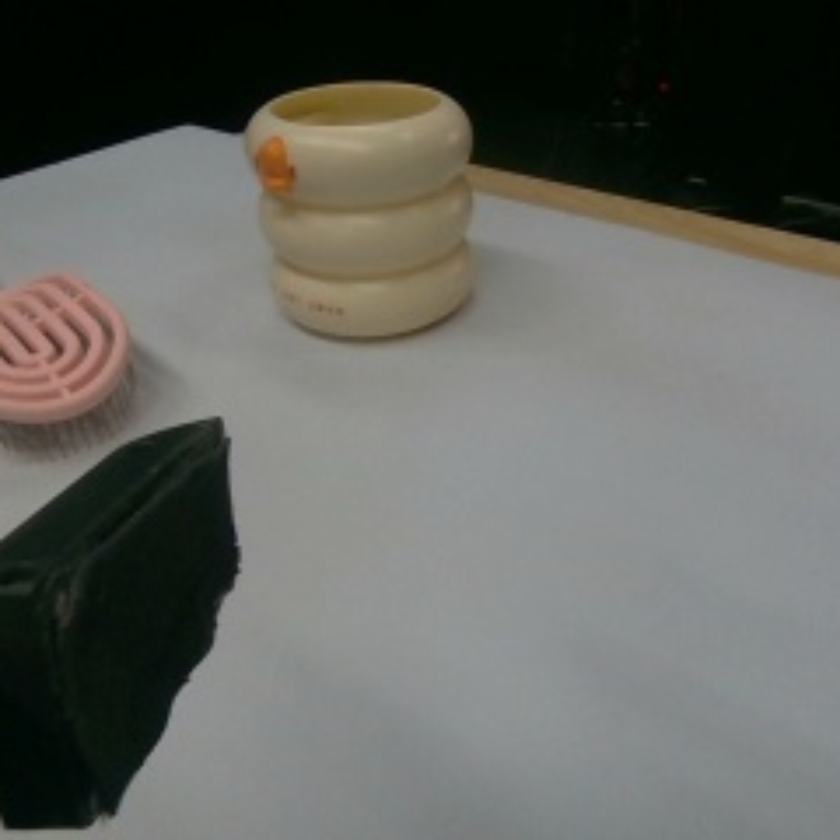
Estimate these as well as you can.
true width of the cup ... 94 mm
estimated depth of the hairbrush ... 316 mm
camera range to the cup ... 323 mm
